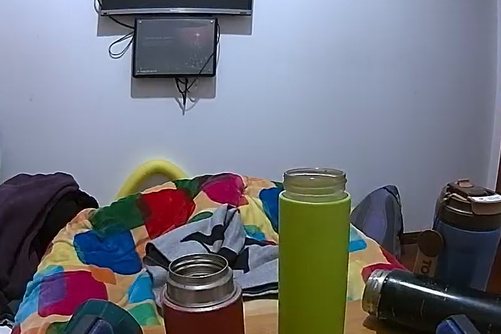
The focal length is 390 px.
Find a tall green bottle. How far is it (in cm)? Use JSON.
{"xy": [315, 204], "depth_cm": 30.6}
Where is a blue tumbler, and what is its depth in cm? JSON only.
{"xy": [469, 212], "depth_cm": 36.9}
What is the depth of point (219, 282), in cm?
25.8
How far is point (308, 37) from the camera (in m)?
1.887
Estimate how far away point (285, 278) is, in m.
0.339
